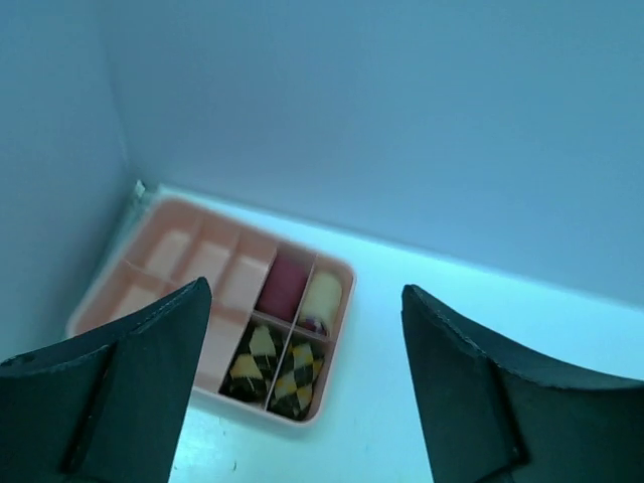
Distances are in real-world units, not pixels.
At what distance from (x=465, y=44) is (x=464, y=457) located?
17.22 inches

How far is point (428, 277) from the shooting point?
2.353 ft

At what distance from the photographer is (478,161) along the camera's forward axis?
544 millimetres

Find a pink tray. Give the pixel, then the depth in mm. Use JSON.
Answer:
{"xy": [314, 333], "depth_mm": 541}

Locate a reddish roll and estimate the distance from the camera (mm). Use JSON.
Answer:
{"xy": [285, 285], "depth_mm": 564}

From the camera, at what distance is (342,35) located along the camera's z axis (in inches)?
16.73

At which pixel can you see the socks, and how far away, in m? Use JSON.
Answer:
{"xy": [252, 362], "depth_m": 0.499}

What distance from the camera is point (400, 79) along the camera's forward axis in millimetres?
459

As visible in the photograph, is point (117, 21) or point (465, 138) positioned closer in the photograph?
point (117, 21)

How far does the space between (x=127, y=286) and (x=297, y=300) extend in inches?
9.10

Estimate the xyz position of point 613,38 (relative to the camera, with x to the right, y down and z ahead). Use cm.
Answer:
(29.6, -20.8, 39.4)

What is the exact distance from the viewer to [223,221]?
579 mm

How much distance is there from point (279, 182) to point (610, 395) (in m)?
0.607

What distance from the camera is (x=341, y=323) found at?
544mm

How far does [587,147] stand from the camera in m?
0.504

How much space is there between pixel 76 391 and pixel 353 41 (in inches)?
17.47

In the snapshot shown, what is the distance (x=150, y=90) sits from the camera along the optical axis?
0.513m

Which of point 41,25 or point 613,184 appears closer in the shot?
point 41,25

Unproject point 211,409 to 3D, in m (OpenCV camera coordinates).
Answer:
(-0.142, 0.215, 0.510)

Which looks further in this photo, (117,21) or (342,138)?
(342,138)

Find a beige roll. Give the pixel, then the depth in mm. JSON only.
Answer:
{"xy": [324, 294], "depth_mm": 574}
